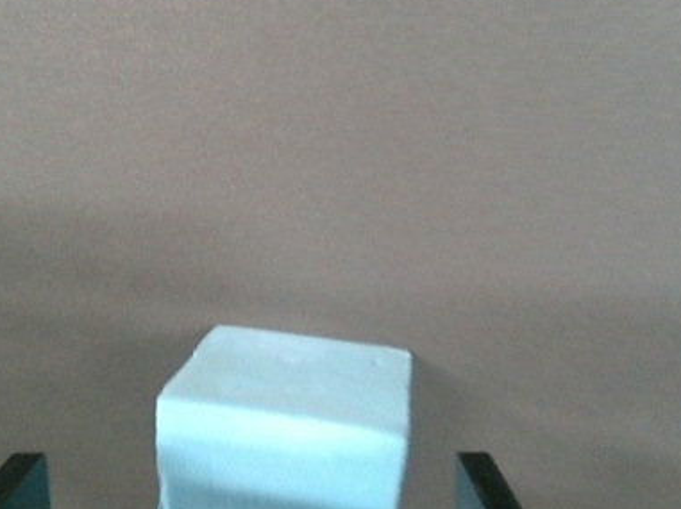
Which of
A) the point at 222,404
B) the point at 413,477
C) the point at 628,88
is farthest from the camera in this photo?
the point at 413,477

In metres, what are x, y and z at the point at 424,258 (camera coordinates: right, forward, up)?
(0.025, 0.211, -0.001)

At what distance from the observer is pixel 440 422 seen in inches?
8.75

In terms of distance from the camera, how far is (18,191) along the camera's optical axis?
21.1 cm

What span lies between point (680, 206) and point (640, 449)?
7.6cm

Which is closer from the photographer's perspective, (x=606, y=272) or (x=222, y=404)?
(x=222, y=404)

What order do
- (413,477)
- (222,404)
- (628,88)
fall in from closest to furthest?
(222,404), (628,88), (413,477)

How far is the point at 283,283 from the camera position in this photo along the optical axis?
0.702 feet

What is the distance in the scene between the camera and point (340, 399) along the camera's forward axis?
16.9 centimetres

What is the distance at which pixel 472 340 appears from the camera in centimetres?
21.6

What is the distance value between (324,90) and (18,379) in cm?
13.8

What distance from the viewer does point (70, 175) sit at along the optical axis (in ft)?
0.686

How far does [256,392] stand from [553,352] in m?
0.098

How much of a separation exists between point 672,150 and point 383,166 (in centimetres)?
8.2

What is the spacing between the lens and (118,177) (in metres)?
0.209

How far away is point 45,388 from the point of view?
0.733ft

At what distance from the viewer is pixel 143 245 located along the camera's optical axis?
0.213 metres

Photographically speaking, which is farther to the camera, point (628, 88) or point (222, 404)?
point (628, 88)

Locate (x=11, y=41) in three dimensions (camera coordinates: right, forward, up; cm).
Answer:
(-10.0, 20.1, 6.5)

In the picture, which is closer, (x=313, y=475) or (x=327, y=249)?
(x=313, y=475)

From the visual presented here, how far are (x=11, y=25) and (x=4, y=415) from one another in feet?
0.419

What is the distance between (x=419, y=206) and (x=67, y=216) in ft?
0.359

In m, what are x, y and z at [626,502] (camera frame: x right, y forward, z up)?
(0.089, 0.226, -0.078)
